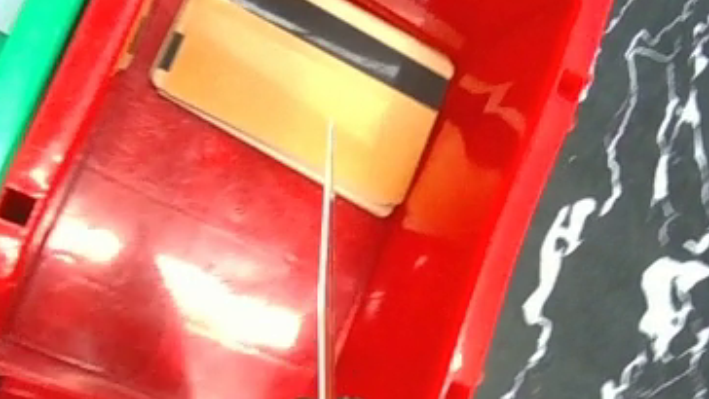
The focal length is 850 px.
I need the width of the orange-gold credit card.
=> 2.3 inches
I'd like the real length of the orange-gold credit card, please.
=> 3.5 inches
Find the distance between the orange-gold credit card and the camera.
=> 10.6 inches
